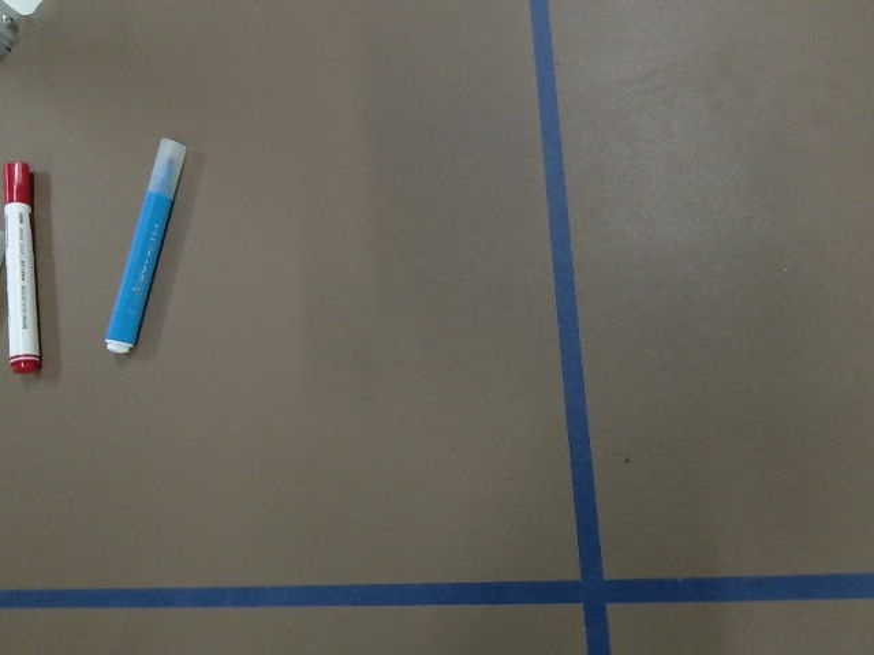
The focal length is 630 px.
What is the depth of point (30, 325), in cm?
38.9
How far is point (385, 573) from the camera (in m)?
0.31
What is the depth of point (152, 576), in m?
0.34
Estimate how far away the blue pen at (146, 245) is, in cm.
38.4
